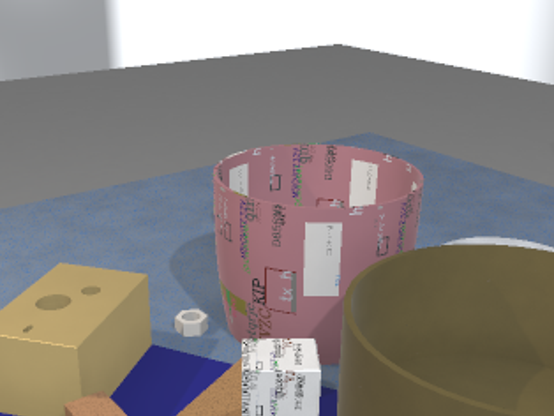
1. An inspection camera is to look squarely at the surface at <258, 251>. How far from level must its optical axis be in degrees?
2 degrees
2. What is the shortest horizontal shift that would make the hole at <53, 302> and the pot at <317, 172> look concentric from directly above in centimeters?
23.2 cm
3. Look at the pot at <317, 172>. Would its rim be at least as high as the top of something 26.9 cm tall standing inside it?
Nope
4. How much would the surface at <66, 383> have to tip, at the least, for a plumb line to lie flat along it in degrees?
0 degrees
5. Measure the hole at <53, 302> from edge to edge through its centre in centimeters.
2.7 cm
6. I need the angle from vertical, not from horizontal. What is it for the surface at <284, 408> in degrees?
0 degrees
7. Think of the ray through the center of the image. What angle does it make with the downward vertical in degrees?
70 degrees
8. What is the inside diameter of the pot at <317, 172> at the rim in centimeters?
17.4 cm
